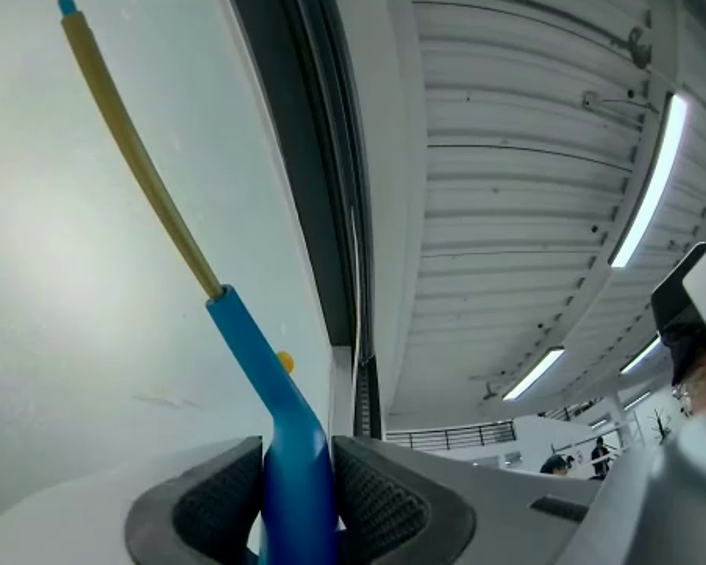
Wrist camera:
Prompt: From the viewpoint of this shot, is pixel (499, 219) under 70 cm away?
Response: no

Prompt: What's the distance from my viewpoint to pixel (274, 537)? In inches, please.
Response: 2.1 in

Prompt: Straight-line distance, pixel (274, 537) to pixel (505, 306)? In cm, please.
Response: 261.4 cm

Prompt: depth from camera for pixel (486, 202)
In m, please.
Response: 1.518 m

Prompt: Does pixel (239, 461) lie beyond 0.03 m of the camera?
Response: yes

